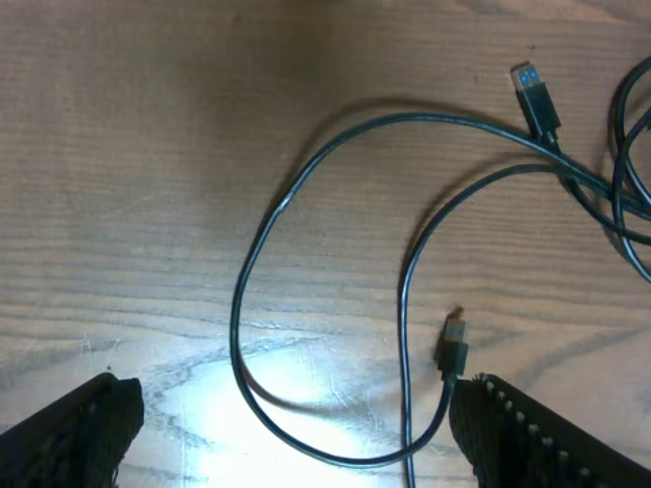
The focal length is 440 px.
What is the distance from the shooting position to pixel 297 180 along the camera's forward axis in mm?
232

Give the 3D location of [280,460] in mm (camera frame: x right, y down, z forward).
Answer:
(-26, 122, 245)

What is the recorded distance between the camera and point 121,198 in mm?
223

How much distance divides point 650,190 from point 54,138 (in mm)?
338

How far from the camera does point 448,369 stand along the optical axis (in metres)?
0.25

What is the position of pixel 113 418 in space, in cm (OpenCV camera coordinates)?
(-4.4, 3.6, 8.8)

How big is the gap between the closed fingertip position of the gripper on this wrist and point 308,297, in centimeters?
14.8

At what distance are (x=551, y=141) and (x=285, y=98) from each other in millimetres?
153

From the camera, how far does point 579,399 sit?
0.900 feet

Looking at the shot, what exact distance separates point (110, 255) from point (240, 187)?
0.08 meters

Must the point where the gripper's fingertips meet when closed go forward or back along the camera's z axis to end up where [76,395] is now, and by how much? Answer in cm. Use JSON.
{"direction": "back", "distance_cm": 1.8}

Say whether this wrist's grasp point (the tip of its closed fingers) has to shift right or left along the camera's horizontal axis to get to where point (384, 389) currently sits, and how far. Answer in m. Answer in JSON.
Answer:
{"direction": "right", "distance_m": 0.040}

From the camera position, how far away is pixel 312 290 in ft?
0.80

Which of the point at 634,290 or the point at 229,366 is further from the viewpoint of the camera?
the point at 634,290

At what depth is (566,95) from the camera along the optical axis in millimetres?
261

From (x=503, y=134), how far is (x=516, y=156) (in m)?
0.02

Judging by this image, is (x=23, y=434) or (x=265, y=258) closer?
(x=23, y=434)

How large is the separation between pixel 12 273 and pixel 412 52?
9.55 inches

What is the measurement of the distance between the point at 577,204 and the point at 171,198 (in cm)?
23.2

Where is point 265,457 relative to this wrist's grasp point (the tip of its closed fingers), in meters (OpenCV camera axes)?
(-0.027, 0.086, 0.149)

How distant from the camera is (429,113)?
0.24 m

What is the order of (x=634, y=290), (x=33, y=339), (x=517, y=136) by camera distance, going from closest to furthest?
1. (x=33, y=339)
2. (x=517, y=136)
3. (x=634, y=290)

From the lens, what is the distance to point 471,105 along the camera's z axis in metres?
0.25

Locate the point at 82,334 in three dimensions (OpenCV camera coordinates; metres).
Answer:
(-0.128, 0.047, 0.223)

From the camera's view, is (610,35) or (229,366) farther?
(610,35)

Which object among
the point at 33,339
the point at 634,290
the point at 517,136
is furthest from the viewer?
the point at 634,290

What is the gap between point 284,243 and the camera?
239 millimetres
